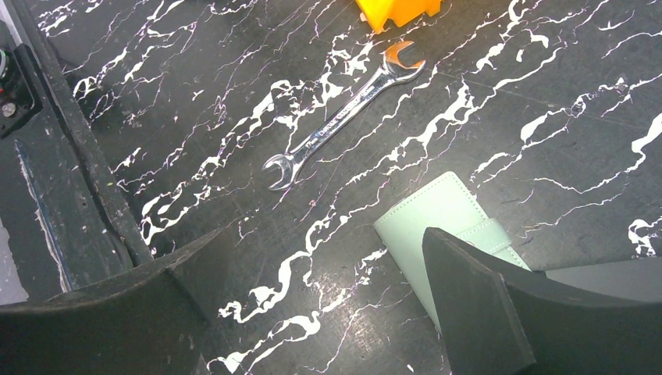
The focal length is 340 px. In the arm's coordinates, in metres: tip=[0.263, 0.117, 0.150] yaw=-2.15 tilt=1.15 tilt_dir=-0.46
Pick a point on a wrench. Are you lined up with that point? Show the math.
Wrench: pixel (392, 74)
Going straight down, the gripper lands at: (371, 255)
Offset right in the image ≈ 0.027 m
Offset up in the image ≈ 0.159 m
Image right, in the arm's axes = (cos(yaw), sin(yaw)) = (cos(-2.15), sin(-2.15)) = (-0.547, -0.837)
Image up, in the arm's axes = (-sin(yaw), cos(yaw)) = (0.837, -0.547)
Move = offset right × image right + offset up × image up = 0.027 × (-0.547, -0.837) + 0.159 × (0.837, -0.547) = (0.118, -0.110) m
Goal = tip + move = (0.263, 0.117) + (0.118, -0.110) = (0.381, 0.007) m
Length of the move = √(0.118² + (-0.110)²) = 0.161 m
Lined up (within 0.02 m)? 0.161 ≥ 0.02, so no
